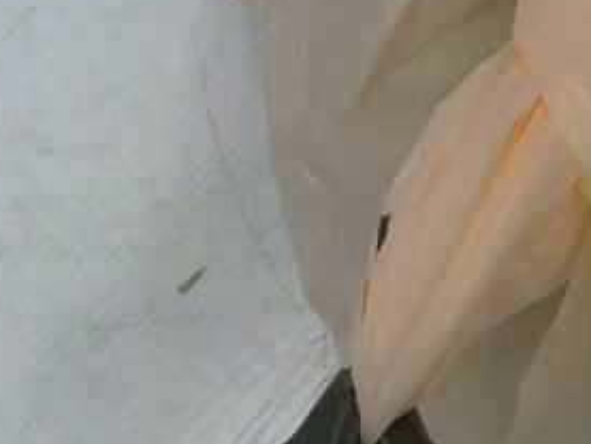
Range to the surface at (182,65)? around 0.328 metres
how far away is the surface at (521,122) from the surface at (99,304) around 0.202 metres
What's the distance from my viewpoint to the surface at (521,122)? around 0.142 metres
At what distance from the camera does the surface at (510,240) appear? around 0.134 metres
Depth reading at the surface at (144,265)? around 0.308 metres
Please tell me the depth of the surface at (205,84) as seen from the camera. around 0.324 metres
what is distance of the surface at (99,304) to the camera around 0.307 metres
